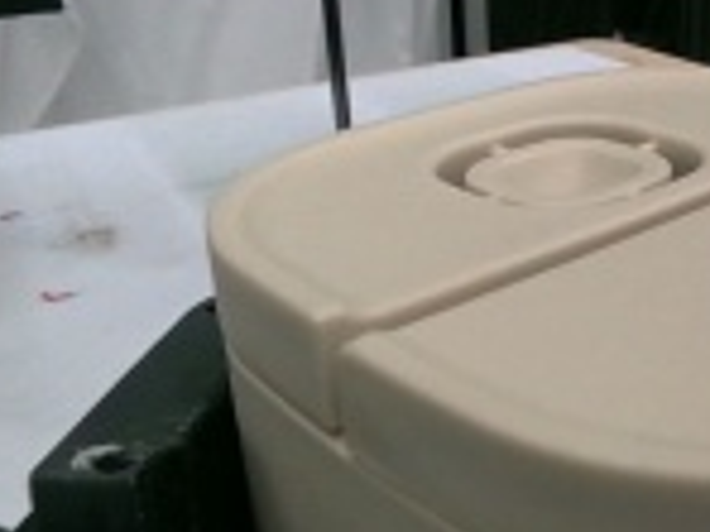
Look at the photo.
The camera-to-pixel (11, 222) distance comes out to 460 mm.
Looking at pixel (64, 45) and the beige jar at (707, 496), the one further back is pixel (64, 45).
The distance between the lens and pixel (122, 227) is 443 mm.
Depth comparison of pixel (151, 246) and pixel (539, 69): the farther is pixel (539, 69).
